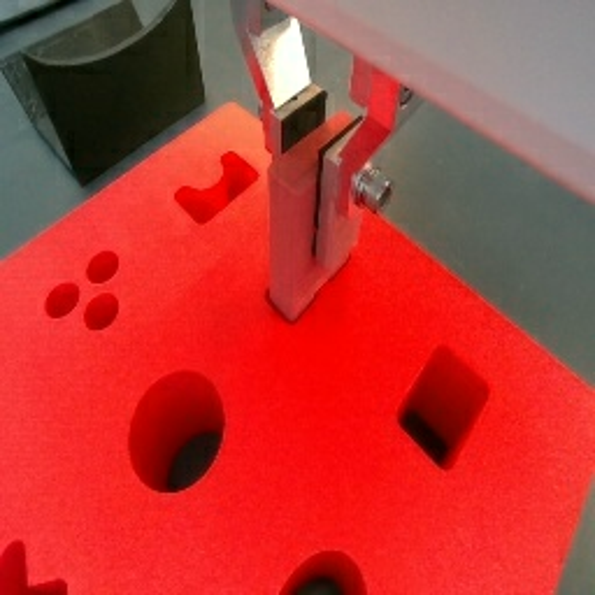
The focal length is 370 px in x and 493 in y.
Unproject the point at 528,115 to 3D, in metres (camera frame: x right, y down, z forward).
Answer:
(0.043, -0.025, 0.064)

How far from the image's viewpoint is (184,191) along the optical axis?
19.5 cm

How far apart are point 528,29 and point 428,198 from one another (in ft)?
0.691

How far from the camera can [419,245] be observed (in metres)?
0.243

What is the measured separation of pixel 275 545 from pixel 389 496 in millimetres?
40

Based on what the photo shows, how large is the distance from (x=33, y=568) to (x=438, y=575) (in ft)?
0.416

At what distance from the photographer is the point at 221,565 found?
0.114 m

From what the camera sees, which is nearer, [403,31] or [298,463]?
[403,31]

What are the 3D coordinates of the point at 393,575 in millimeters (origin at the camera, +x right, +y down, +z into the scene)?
(32, 65, 113)

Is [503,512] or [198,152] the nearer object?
[503,512]

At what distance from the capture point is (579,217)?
25.3cm

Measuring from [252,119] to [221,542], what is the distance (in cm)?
17.6

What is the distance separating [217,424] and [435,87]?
0.460ft

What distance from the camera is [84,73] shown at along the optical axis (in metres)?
0.236

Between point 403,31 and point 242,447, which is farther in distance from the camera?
point 242,447

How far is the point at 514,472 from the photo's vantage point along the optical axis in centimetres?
12.7

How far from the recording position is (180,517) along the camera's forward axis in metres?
0.120

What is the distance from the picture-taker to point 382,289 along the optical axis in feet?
0.535

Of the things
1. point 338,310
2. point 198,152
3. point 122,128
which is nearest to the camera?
point 338,310

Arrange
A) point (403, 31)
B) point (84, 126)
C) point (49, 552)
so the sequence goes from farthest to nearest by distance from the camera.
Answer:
point (84, 126) > point (49, 552) > point (403, 31)

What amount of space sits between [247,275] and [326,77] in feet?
0.743

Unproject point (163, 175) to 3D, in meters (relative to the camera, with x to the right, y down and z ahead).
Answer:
(-0.069, -0.051, 0.198)

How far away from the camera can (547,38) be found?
60 mm
